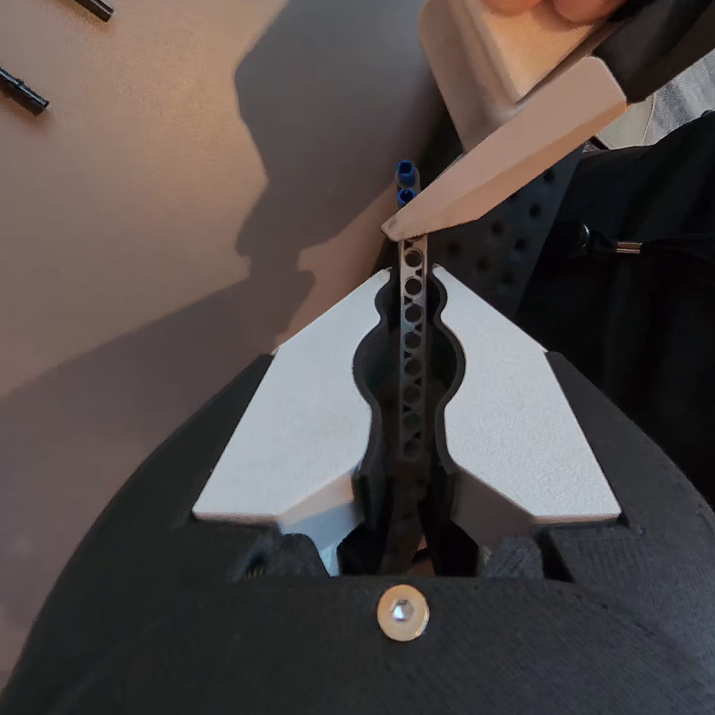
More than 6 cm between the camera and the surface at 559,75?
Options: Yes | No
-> Yes
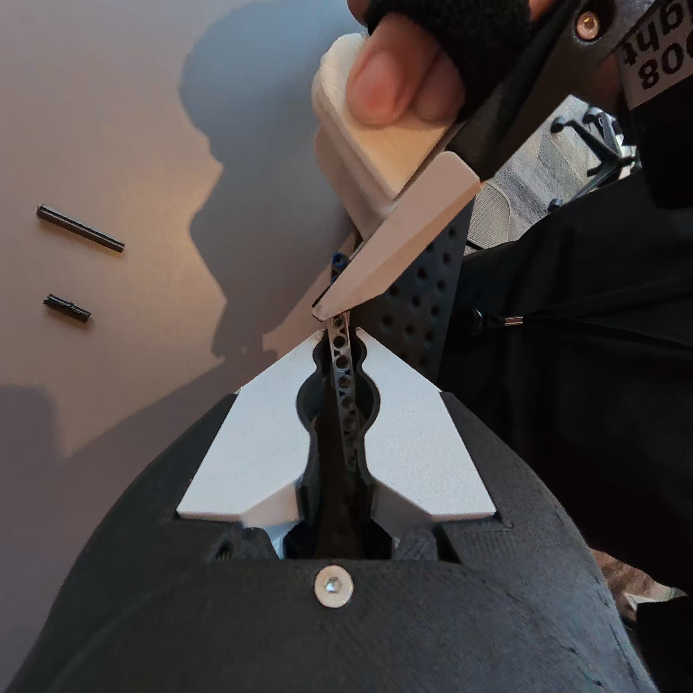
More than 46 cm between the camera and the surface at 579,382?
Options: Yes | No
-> No
